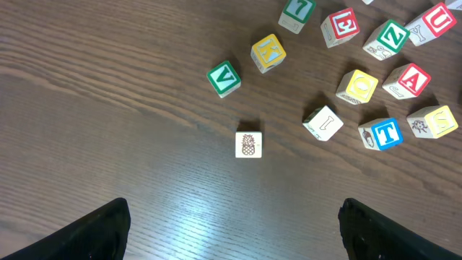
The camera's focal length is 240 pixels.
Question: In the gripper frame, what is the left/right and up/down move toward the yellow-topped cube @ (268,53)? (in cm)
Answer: right by 4.2; up by 3.3

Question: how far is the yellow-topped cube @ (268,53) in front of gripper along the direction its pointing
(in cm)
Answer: 21.0

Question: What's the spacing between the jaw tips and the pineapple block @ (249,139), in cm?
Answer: 17.8

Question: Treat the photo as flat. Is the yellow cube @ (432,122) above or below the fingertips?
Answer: above

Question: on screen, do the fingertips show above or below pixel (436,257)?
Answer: above

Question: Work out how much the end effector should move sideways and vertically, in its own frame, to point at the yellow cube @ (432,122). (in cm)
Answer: right by 23.0; down by 3.7

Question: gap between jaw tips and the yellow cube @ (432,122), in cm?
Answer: 29.0

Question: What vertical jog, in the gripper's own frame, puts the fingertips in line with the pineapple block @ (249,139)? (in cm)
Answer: down by 5.7

